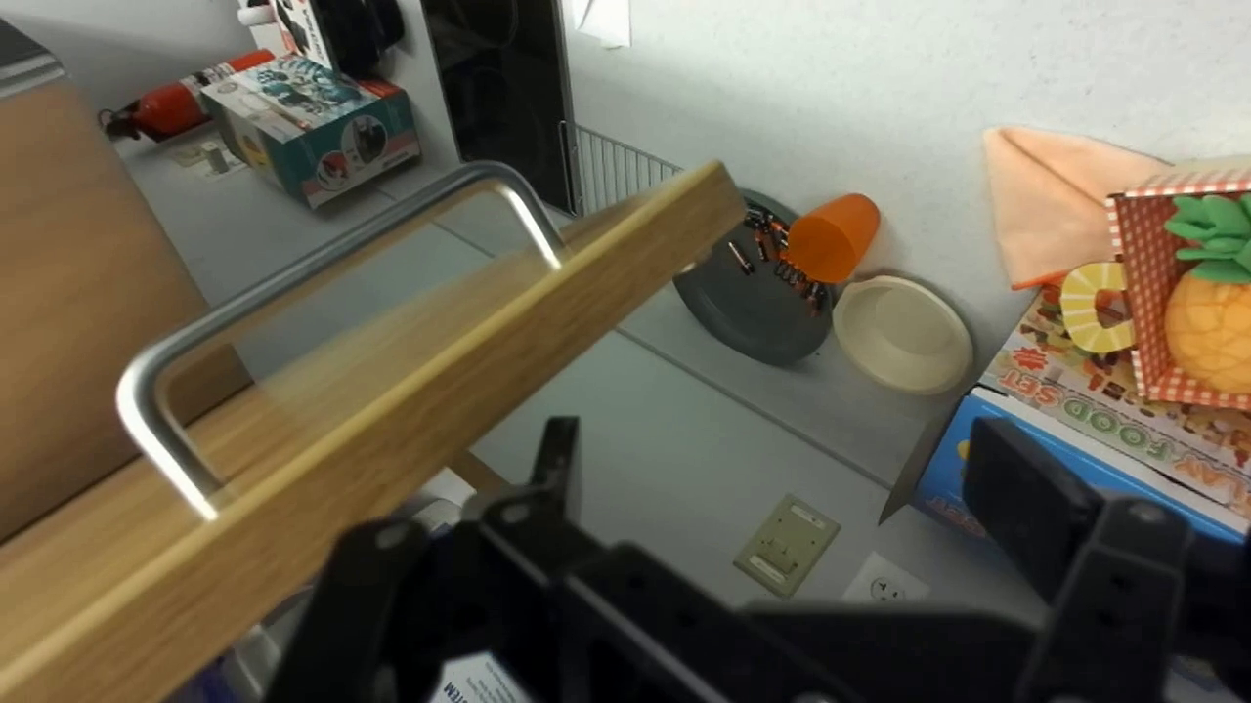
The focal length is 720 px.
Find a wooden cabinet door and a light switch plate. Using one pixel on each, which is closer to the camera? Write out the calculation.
Wooden cabinet door: pixel (421, 421), depth ~ 15.1 cm
Light switch plate: pixel (788, 546), depth ~ 81.5 cm
Compare the depths: 15.1 < 81.5
Closer: wooden cabinet door
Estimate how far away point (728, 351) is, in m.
1.031
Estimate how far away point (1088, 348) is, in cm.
56.9
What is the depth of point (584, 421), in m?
0.960
